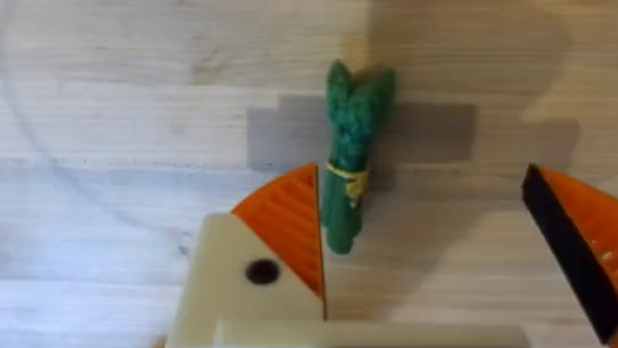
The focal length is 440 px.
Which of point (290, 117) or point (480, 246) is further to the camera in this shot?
point (480, 246)

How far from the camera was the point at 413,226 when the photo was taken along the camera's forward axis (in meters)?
0.274

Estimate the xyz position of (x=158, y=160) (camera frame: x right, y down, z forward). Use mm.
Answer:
(-87, -8, 259)

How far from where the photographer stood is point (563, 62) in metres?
0.230

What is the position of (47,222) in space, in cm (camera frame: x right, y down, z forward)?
(-16.1, 3.0, 27.9)

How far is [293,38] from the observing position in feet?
0.749

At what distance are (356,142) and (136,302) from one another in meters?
0.191

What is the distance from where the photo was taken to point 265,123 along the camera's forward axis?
9.76 inches

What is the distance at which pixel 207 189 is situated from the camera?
0.874 ft

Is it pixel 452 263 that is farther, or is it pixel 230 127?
pixel 452 263

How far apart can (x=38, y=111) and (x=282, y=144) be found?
0.443 feet

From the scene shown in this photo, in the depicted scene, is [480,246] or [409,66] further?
[480,246]

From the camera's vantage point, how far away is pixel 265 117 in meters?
0.246

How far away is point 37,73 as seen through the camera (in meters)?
0.239

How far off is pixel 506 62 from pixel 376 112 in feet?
0.248

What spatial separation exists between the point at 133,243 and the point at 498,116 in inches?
9.13

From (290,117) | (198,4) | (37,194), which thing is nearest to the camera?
(198,4)

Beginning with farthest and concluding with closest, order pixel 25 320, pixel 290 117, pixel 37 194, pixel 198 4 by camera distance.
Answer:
1. pixel 25 320
2. pixel 37 194
3. pixel 290 117
4. pixel 198 4

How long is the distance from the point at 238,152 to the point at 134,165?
61 millimetres

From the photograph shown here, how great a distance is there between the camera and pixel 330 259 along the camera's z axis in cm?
28.6

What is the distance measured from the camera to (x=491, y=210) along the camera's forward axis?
10.56 inches

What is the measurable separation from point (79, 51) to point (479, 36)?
0.207 metres

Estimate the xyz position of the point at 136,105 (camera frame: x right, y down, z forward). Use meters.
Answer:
(-0.094, -0.037, 0.245)
